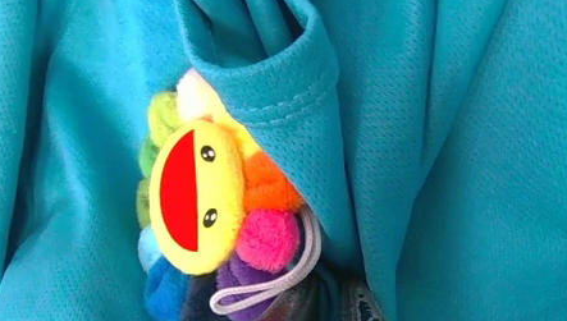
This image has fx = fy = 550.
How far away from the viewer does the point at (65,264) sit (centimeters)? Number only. 16.5
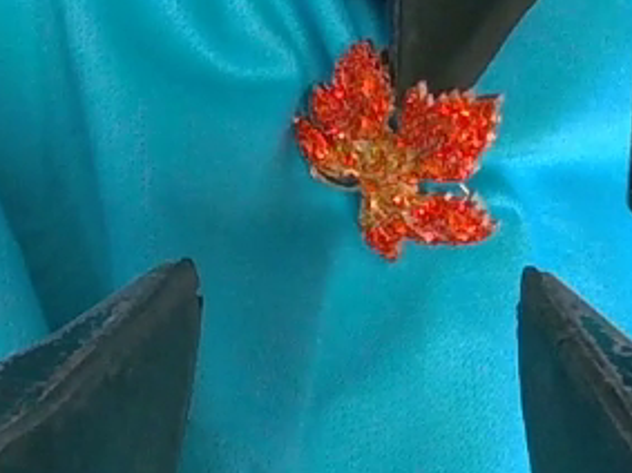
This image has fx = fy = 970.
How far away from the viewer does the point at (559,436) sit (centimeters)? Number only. 10.8
